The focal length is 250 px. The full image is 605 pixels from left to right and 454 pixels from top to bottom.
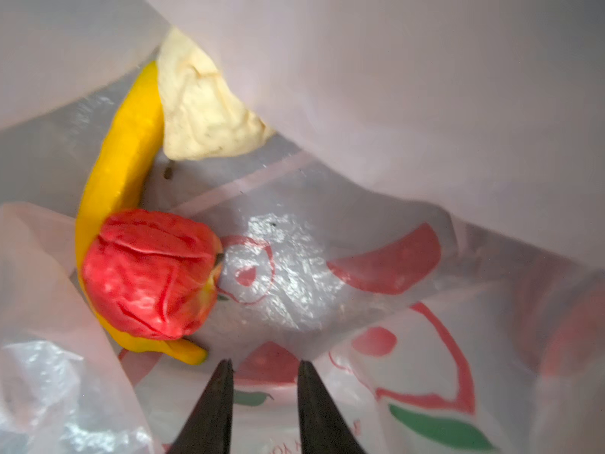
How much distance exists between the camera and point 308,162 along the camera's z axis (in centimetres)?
15.9

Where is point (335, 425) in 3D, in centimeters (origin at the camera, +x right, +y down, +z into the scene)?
(0.8, 4.6, 6.5)

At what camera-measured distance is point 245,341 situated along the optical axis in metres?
0.17

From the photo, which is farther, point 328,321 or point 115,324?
point 328,321

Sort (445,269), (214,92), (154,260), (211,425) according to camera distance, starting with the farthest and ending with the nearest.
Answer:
(445,269) → (154,260) → (214,92) → (211,425)

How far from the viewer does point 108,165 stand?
0.14 m

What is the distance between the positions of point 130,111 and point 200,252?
8.5 centimetres

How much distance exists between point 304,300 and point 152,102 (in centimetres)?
14.2

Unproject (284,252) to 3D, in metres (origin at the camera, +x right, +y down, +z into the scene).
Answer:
(-0.013, 0.016, 0.165)

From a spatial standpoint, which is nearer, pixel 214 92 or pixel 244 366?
pixel 214 92

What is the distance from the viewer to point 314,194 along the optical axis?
0.16 m

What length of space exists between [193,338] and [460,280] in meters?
0.17

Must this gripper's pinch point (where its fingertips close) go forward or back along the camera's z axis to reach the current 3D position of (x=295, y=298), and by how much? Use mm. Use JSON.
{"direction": "forward", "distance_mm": 74}

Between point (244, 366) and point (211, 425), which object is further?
point (244, 366)

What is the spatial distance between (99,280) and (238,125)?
0.10 metres

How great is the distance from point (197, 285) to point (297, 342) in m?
0.08

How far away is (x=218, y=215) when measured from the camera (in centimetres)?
16.6

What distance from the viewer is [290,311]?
0.17 m

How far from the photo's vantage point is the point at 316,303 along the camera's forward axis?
6.56 inches

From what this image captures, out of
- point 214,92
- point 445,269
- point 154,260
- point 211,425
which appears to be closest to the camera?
point 211,425

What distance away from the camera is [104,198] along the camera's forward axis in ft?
0.45

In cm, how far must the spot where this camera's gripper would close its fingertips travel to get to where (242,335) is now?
8.6

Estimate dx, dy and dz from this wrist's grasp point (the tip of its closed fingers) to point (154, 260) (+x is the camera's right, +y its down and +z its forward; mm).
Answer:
(-62, -34, 28)

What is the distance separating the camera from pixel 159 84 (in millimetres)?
105

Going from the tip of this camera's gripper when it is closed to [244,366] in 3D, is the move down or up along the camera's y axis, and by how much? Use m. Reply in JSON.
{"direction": "down", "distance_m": 0.041}

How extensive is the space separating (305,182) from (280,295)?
0.07 meters

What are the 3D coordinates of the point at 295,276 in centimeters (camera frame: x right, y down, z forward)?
(-0.6, 3.0, 16.6)
